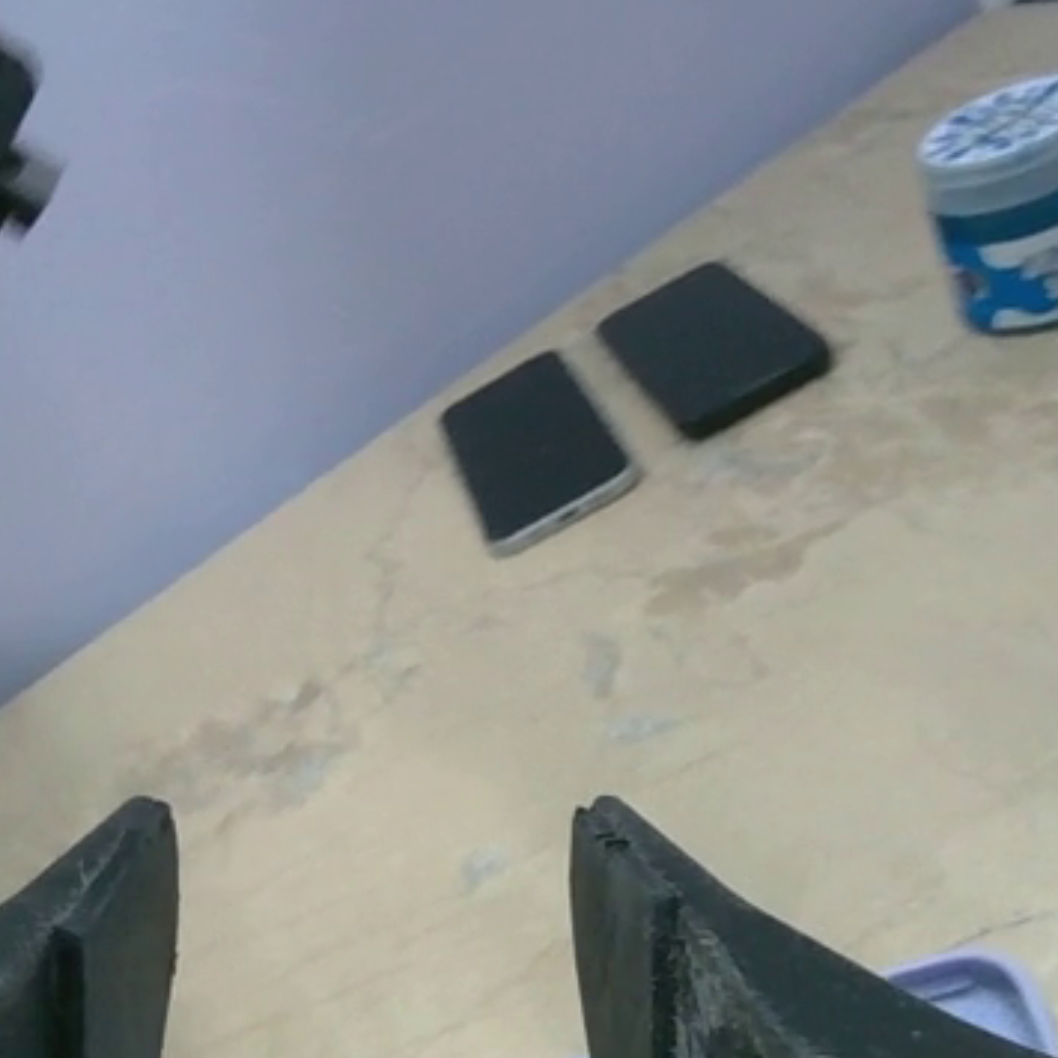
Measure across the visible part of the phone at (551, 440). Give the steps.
Real size: about 6.8 cm
Edges: (466, 487), (599, 414)
Size in pixels = sqrt((599 - 466)^2 + (487 - 414)^2) = 152 px
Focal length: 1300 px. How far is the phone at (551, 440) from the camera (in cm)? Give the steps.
Distance = focal length * real size / size in pixels = 1300 * 6.8 / 152 = 58.2 cm
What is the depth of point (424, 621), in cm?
54.5
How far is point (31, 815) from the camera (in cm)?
59.4
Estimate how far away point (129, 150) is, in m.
0.636
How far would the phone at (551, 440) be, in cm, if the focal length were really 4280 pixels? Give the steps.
Distance = focal length * real size / size in pixels = 4280 * 6.8 / 152 = 191.5 cm
